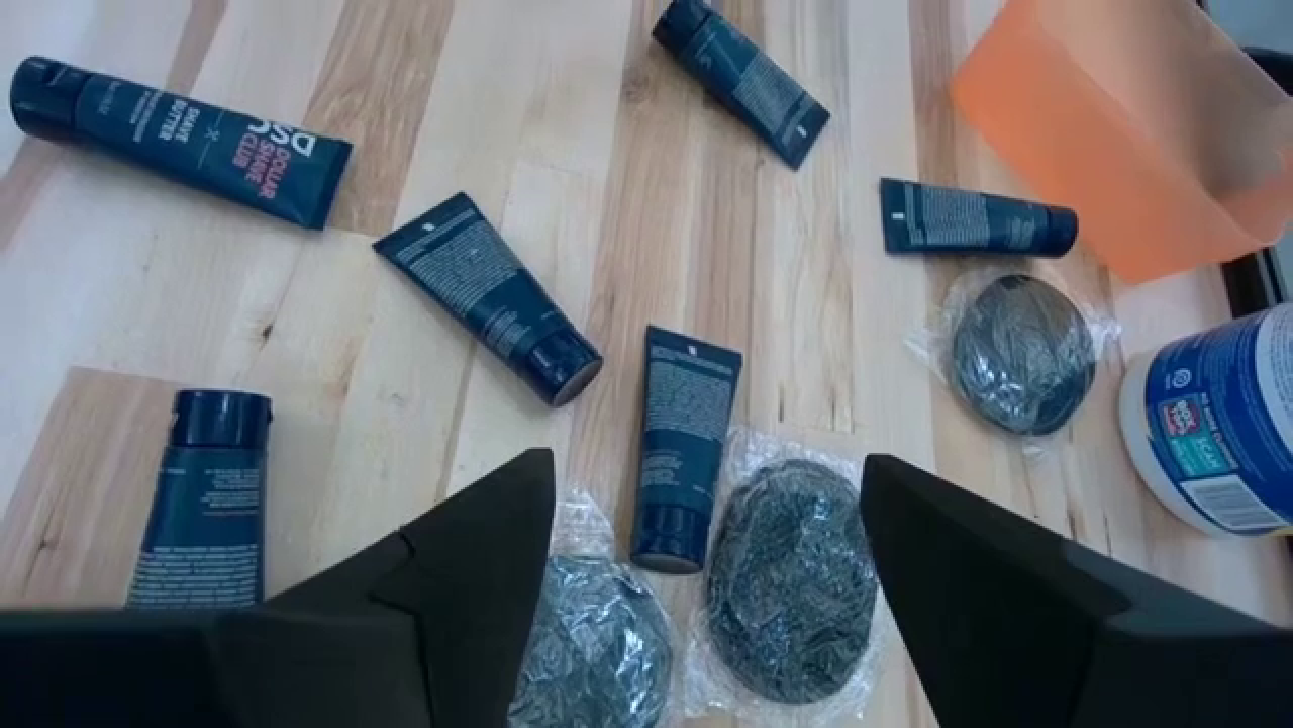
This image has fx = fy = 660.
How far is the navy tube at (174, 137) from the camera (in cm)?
25.7
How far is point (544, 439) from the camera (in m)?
0.267
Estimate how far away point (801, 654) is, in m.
0.259
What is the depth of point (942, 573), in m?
0.082
